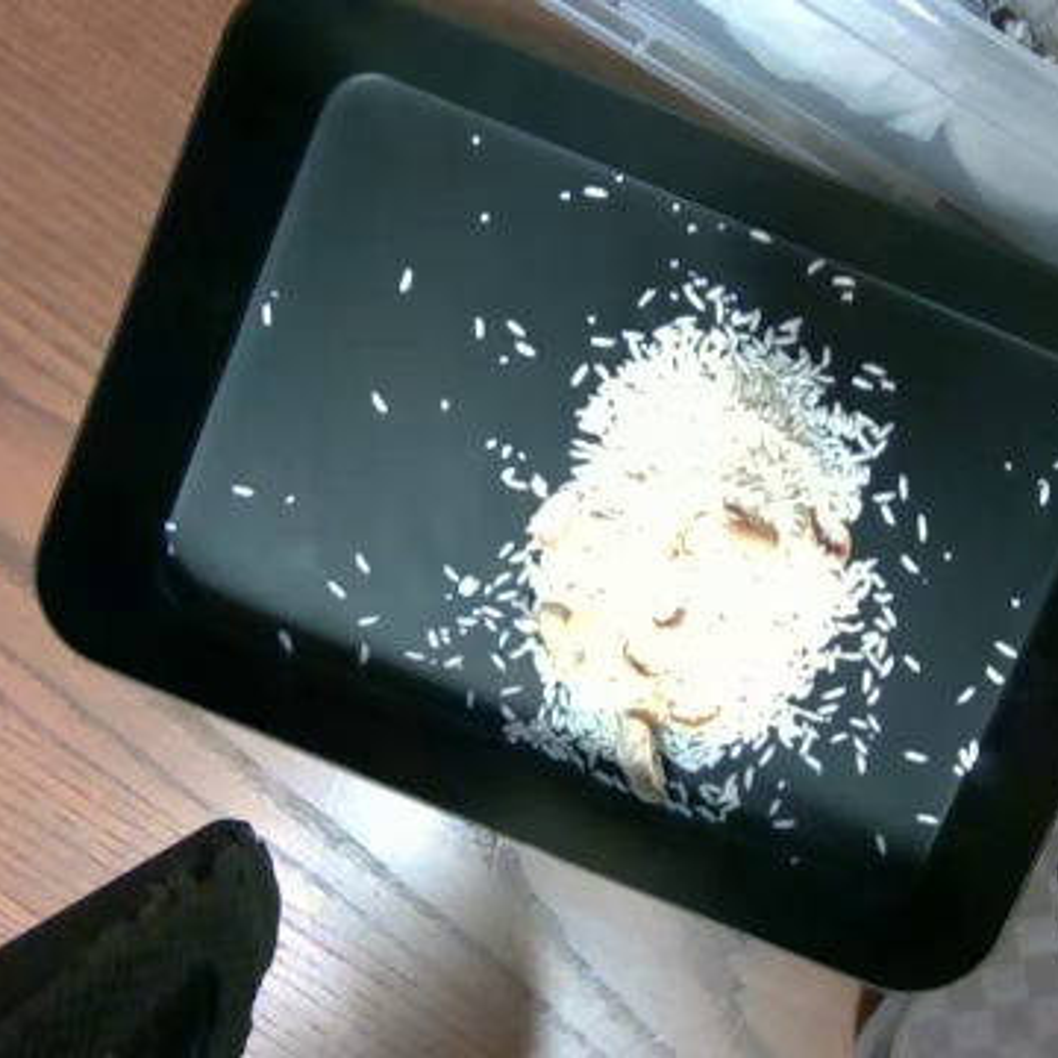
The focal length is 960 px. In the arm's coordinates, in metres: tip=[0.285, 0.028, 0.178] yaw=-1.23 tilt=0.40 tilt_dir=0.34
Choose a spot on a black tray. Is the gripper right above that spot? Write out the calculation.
Black tray: at (389, 130)
Going straight down, the gripper lands at: (657, 616)
Offset right in the picture ≈ -0.079 m
Offset up in the picture ≈ 0.139 m
Picture right, in the arm's axes = (cos(yaw), sin(yaw)) = (cos(-1.23), sin(-1.23)) = (0.334, -0.942)
Picture up, in the arm's axes = (-sin(yaw), cos(yaw)) = (0.942, 0.334)
Move = offset right × picture right + offset up × picture up = -0.079 × (0.334, -0.942) + 0.139 × (0.942, 0.334) = (0.105, 0.121) m
Goal = tip + move = (0.285, 0.028) + (0.105, 0.121) = (0.390, 0.149) m
Distance to move = √(0.105² + 0.121²) = 0.160 m
Lined up (within 0.02 m)? 0.160 ≥ 0.02, so no
